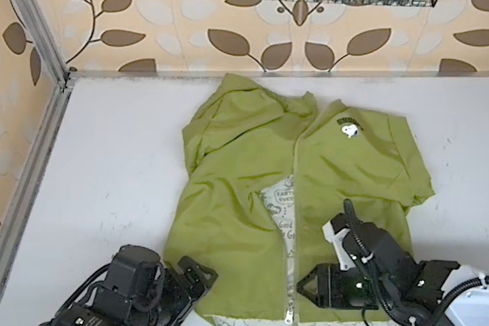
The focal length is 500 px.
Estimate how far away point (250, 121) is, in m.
1.046
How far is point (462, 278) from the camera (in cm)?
61.6
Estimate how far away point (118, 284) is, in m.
0.636
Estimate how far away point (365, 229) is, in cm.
70.6
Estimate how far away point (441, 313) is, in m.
0.616
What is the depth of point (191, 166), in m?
1.005
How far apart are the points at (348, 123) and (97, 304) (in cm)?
56.2
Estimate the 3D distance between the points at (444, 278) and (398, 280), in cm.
6.4
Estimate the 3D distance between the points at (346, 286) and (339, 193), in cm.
27.3
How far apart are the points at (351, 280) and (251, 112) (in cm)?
45.1
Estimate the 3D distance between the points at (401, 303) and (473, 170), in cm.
49.4
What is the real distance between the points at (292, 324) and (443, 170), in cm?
46.0
